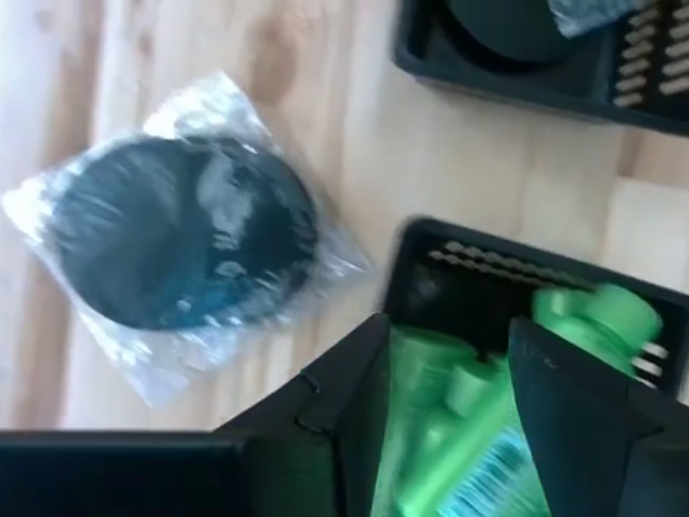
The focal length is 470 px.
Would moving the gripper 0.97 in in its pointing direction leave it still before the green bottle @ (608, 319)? Yes.
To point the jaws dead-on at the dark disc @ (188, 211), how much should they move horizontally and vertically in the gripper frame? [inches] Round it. left by 4; up by 1
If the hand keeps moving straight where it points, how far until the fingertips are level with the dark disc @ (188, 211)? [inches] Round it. 3
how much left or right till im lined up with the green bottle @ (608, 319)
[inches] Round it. right by 2
